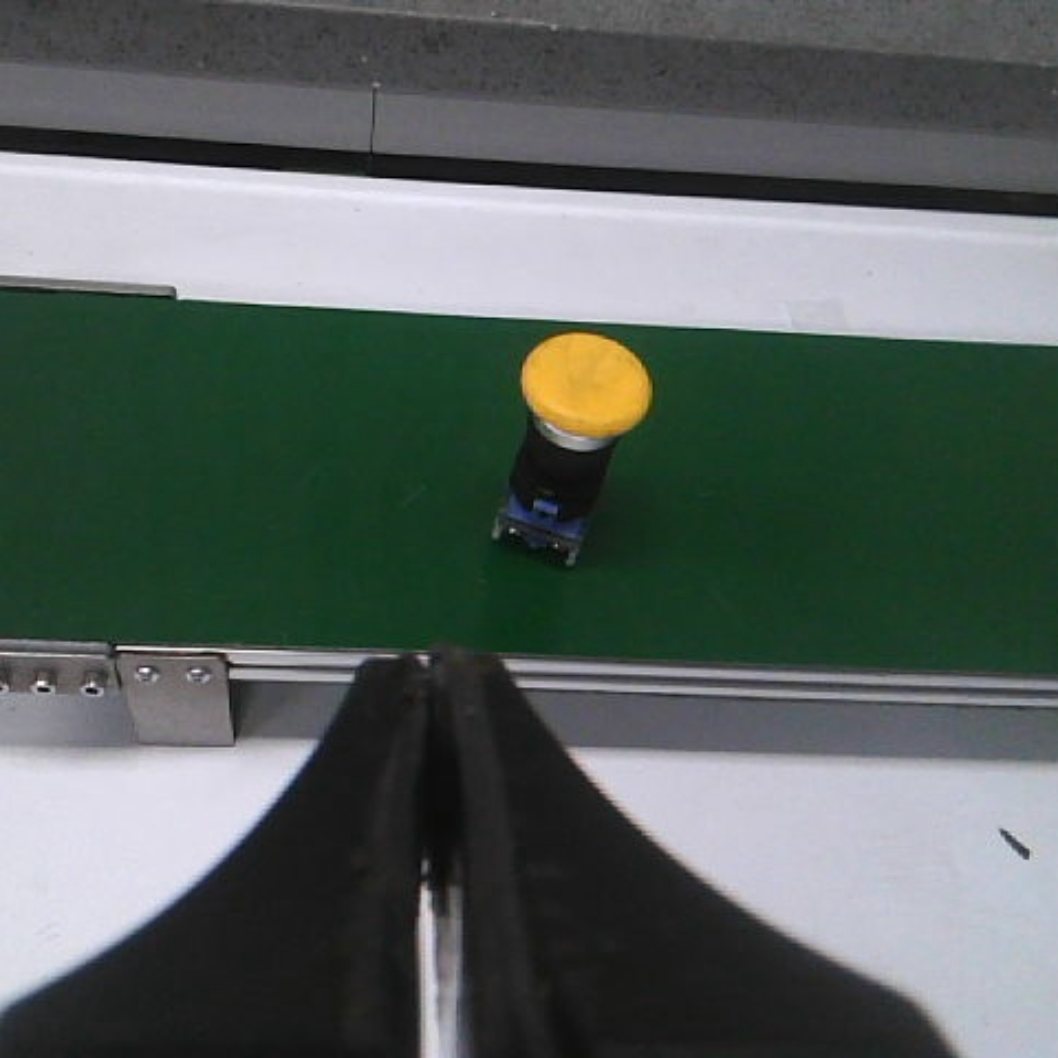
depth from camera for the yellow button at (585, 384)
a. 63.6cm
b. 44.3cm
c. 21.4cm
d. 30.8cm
d

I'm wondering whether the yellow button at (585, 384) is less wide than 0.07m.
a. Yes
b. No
a

